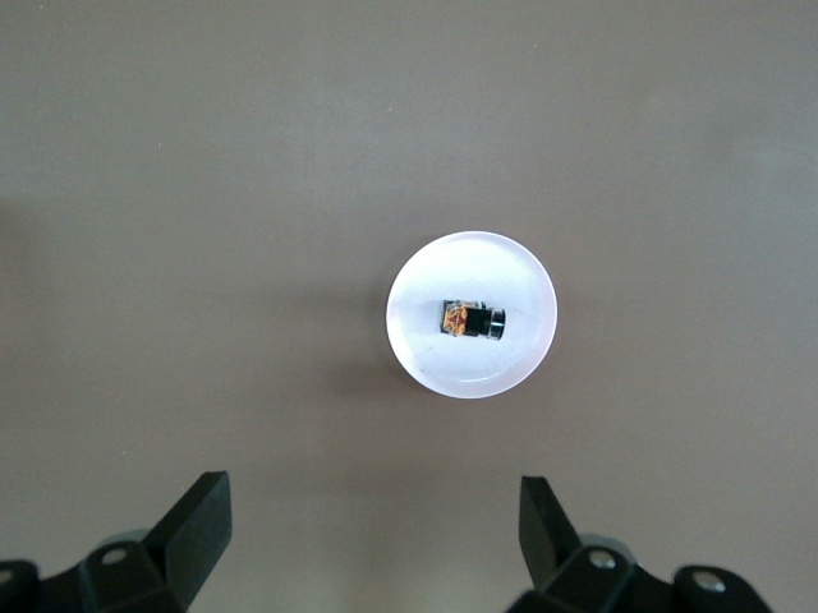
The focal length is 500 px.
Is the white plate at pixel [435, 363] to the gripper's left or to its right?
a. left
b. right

b.

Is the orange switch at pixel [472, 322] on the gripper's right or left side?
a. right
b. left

a.

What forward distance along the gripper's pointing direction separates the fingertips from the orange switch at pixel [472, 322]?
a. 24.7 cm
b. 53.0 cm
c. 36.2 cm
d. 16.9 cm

c.

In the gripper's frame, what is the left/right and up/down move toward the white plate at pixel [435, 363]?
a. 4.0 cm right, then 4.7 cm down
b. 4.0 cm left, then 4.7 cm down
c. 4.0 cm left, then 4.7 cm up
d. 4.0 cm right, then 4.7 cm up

a.

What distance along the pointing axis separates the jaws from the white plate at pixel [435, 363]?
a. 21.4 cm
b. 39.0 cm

b.

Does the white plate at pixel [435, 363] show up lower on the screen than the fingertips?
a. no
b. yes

a.

